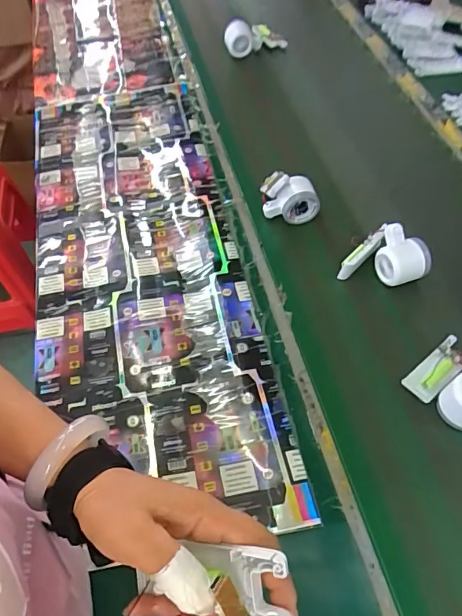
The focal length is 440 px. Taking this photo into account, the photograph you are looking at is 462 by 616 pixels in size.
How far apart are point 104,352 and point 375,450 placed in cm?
38.9

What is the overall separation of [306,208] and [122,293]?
0.328 meters

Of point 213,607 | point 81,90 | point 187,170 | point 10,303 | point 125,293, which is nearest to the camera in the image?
point 213,607

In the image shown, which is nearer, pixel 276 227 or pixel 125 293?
pixel 125 293

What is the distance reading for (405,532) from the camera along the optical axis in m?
0.548

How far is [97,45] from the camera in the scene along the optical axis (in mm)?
1170

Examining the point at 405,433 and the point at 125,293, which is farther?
the point at 125,293

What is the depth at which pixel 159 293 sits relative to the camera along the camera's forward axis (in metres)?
0.662

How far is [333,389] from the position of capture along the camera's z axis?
0.643 metres

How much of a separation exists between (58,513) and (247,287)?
1.460 ft

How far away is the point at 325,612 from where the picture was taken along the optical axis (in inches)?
17.05

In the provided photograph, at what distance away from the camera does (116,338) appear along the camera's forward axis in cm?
61.5

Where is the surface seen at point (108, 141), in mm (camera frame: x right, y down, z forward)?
(-245, -331, 889)

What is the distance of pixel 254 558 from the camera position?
0.228 m

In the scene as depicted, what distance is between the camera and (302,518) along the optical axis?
481 millimetres

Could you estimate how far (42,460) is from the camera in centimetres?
27.5

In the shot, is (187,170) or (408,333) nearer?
(408,333)

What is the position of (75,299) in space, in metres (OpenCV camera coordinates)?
(-0.238, -0.012, 0.660)

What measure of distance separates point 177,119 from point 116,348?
1.792 ft

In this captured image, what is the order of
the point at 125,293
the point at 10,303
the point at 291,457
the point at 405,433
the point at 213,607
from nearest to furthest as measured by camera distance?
the point at 213,607 < the point at 291,457 < the point at 405,433 < the point at 125,293 < the point at 10,303

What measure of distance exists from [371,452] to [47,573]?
0.458 metres

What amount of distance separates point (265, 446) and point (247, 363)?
11.4cm

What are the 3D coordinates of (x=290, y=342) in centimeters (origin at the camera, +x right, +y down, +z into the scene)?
(8.0, 4.9, 61.6)
